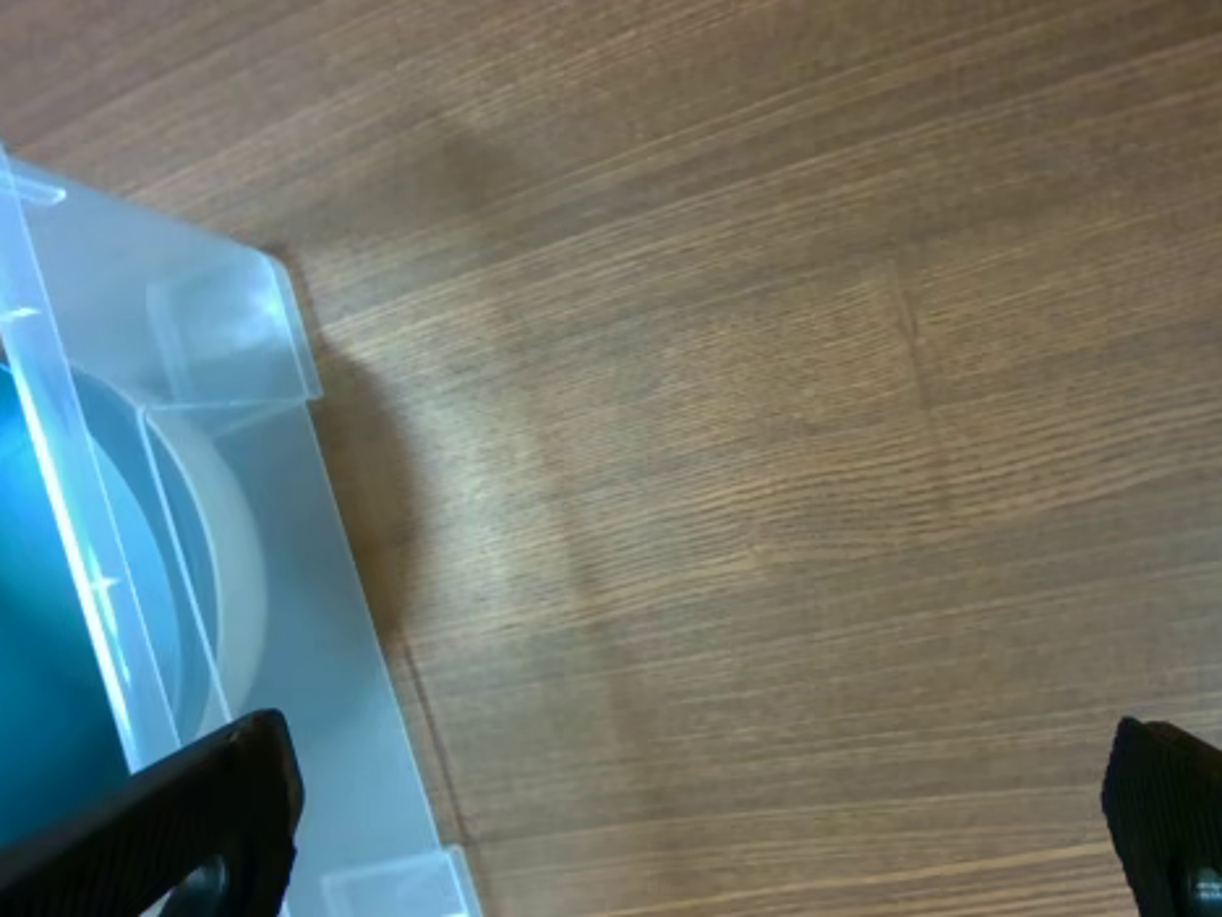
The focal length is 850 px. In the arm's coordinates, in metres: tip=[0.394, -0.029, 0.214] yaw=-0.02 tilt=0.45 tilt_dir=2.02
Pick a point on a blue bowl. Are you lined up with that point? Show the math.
Blue bowl: pixel (9, 758)
Where the gripper would land: (855, 519)
Error right in the picture: about -0.357 m
Error up in the picture: about -0.112 m
Picture right, in the arm's axes = (cos(yaw), sin(yaw)) = (cos(-0.02), sin(-0.02)) = (1.000, -0.020)
Picture up, in the arm's axes = (-sin(yaw), cos(yaw)) = (0.020, 1.000)
Move = error right * picture right + error up * picture up = -0.357 * (1.000, -0.020) + (-0.112) * (0.020, 1.000) = (-0.359, -0.105) m
Target = tip + move = (0.394, -0.029) + (-0.359, -0.105) = (0.035, -0.134) m
Length of the move = sqrt((-0.359)^2 + (-0.105)^2) = 0.374 m
Lined up (within 0.02 m)? 0.374 >= 0.02, so no
